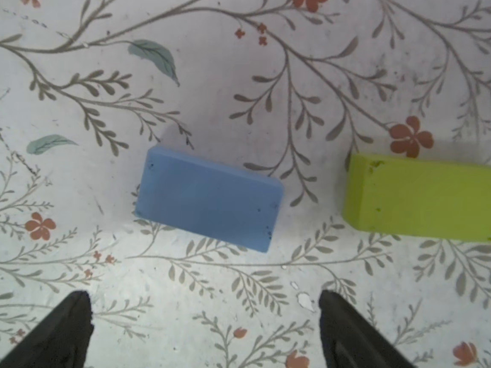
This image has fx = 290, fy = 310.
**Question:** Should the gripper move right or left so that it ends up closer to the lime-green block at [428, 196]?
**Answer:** right

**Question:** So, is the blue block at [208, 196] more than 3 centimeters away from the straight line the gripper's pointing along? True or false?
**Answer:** false

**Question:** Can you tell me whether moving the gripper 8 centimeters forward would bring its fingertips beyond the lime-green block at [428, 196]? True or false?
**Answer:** true

